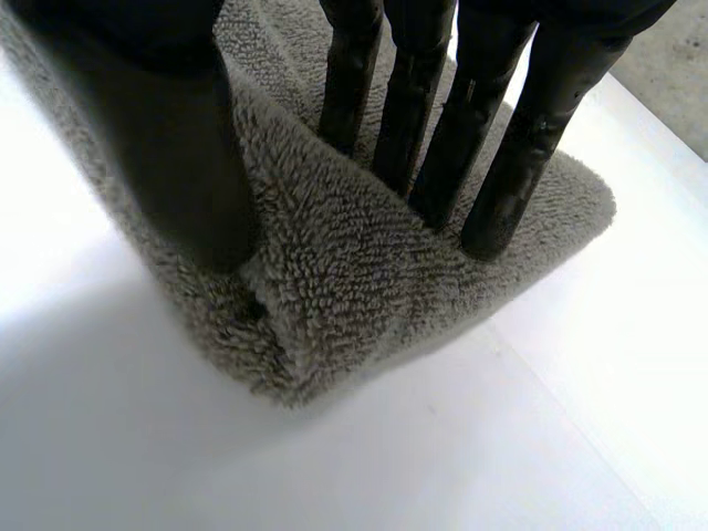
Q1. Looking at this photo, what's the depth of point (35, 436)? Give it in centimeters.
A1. ~9.9 cm.

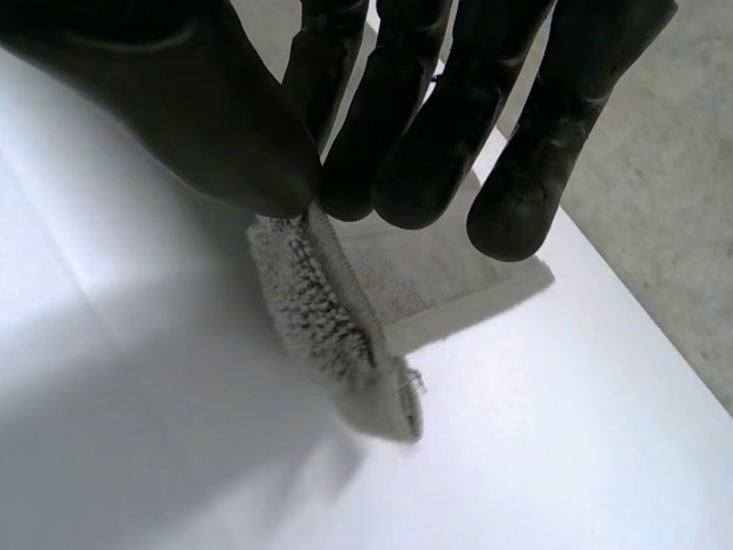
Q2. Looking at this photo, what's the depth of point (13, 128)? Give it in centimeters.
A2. ~21.1 cm.

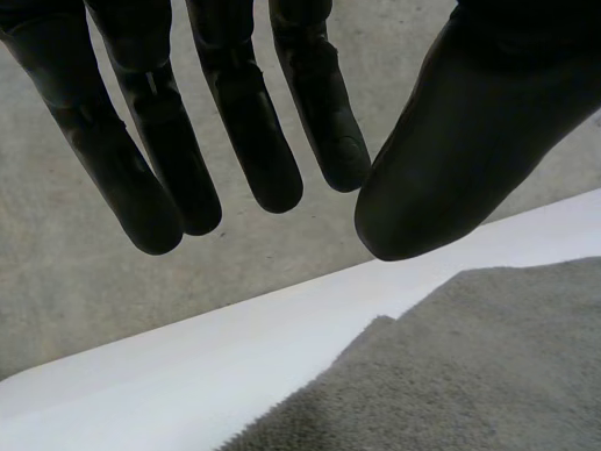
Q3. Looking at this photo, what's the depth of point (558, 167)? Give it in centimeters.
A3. ~73.8 cm.

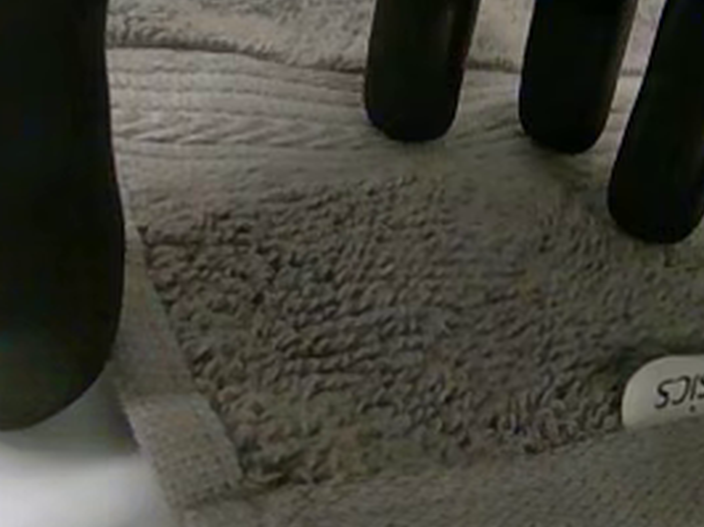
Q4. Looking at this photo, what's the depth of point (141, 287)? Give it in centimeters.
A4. ~12.5 cm.

